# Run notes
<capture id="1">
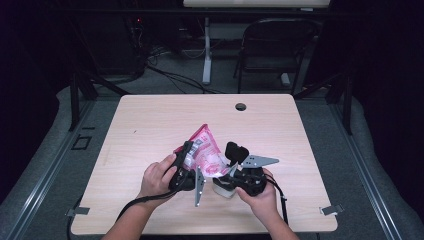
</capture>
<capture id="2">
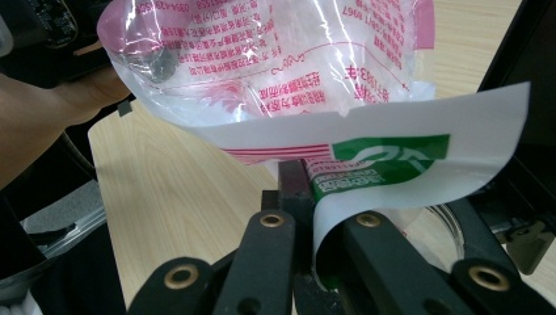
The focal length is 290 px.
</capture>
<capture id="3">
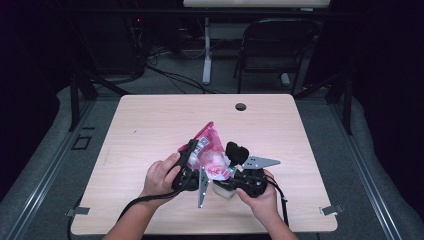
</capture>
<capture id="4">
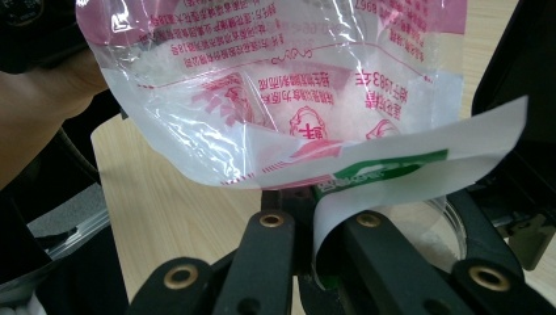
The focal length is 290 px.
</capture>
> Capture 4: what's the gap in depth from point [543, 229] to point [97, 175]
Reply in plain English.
From the viewpoint, point [97, 175] is farther than point [543, 229] by approximately 0.278 m.
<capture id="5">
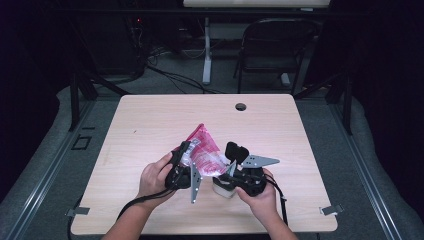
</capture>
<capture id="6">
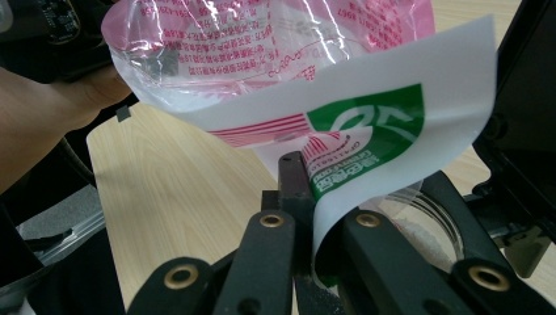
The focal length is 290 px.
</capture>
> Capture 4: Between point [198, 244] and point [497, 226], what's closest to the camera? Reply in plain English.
Out of point [198, 244] and point [497, 226], closest to the camera is point [497, 226].
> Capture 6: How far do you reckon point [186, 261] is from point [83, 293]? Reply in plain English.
The direct distance between point [186, 261] and point [83, 293] works out to 0.358 m.
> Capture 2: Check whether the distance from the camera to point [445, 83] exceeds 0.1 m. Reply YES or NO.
YES
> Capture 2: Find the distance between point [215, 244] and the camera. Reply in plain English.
The depth of point [215, 244] is 0.229 m.
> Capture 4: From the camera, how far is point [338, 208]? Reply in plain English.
Point [338, 208] is at a depth of 0.077 m.
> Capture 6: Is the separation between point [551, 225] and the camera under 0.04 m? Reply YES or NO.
NO
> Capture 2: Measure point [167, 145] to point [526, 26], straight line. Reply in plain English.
In the real scene, point [167, 145] and point [526, 26] are separated by 0.339 m, point to point.
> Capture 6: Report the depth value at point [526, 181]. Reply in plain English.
The depth of point [526, 181] is 0.092 m.
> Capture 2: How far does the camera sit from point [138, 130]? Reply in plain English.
The camera is separated from point [138, 130] by 0.395 m.
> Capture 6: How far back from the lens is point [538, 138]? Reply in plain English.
The z-distance from the camera to point [538, 138] is 0.091 m.
